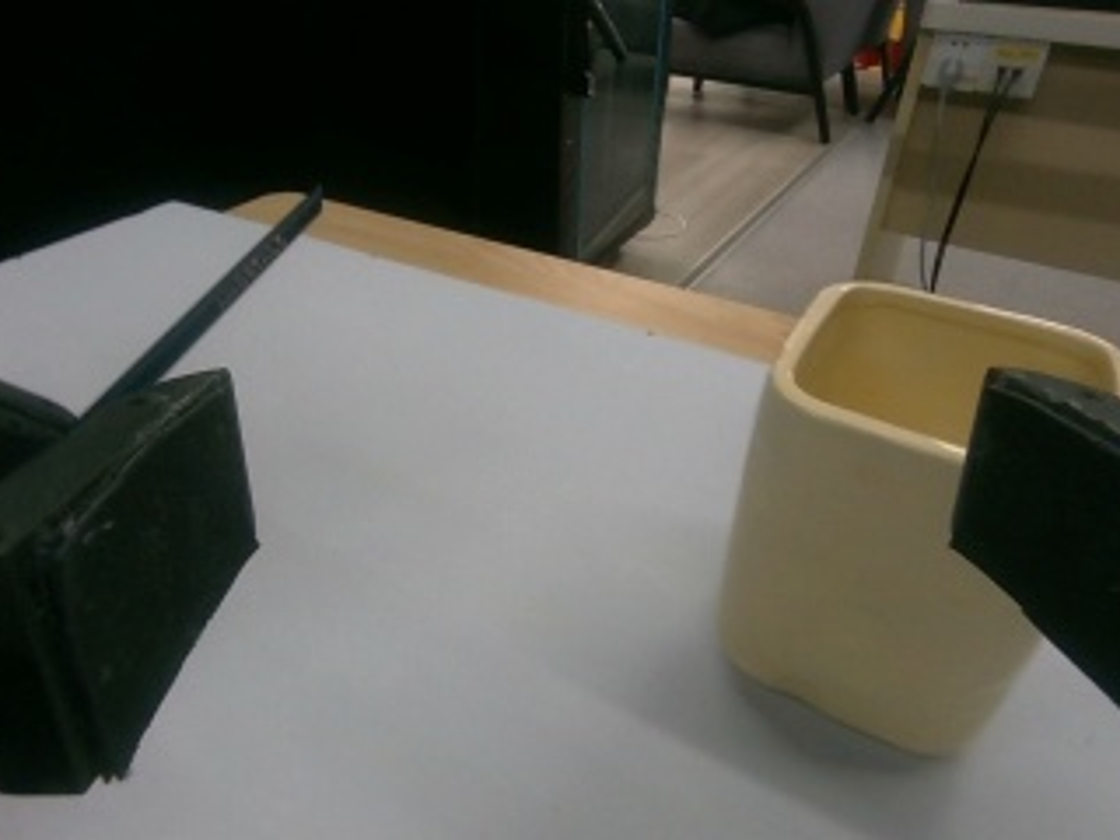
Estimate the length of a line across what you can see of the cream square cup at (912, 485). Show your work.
Real span ≈ 12.8 cm
Edges: (821, 707), (986, 309)
Span in pixels = √((986 − 821)² + (707 − 309)²) = 431 px
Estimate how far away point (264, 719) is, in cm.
23.7
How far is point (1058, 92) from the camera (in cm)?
118.9
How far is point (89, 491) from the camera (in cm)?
6.4
